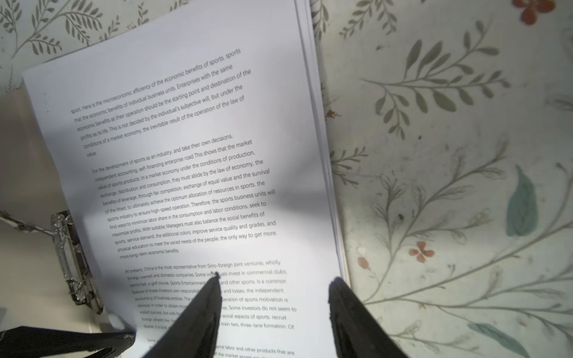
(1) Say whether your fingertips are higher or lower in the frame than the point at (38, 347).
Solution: higher
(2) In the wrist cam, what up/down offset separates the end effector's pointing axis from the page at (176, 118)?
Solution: up: 2.2 in
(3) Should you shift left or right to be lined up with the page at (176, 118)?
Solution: left
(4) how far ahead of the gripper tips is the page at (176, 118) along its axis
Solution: 3.3 in
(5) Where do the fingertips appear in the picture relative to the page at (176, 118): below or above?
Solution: below
